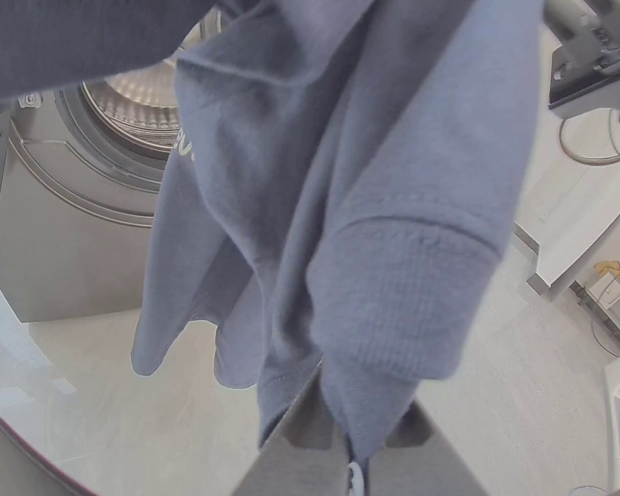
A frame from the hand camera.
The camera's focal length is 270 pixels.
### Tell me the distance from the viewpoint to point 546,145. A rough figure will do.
1.56 metres

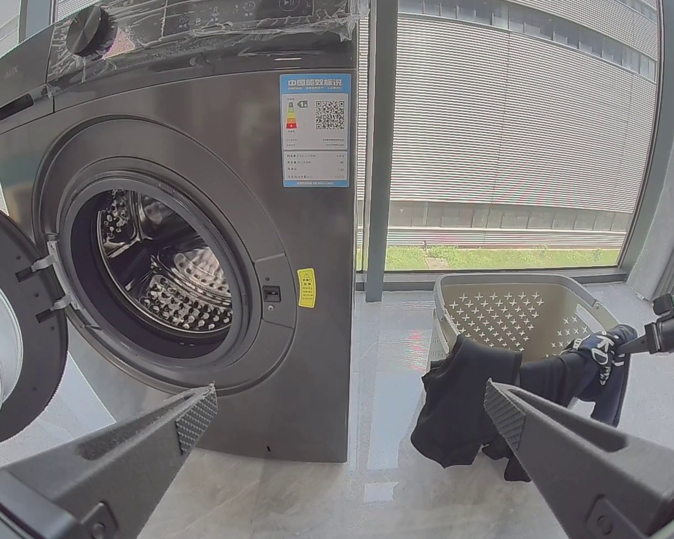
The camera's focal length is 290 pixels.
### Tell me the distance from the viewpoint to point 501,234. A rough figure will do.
1.16 metres

